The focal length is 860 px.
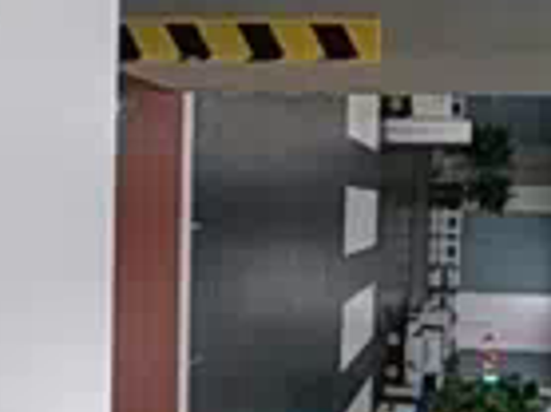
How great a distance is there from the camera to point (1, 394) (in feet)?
1.57

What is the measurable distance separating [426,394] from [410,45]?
310.27 inches

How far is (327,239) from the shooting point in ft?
19.60

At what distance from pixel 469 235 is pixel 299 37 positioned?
948.9 centimetres

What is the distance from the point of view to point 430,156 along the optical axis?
37.924 feet

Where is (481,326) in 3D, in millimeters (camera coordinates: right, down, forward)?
(2741, 1609, 11187)

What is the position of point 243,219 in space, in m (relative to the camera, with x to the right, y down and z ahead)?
(-0.138, 0.067, 3.951)

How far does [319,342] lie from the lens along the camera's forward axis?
5841 millimetres

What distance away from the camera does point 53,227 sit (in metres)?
0.53

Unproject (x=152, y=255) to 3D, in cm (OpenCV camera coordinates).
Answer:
(-40.0, 16.6, 286.3)

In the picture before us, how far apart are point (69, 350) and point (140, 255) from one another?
7.338ft

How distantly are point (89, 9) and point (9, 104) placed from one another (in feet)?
0.38

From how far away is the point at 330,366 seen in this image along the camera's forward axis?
20.750ft

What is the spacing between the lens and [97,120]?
0.58 m

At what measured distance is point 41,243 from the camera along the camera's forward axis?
515 mm

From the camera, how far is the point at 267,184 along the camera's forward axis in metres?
4.38
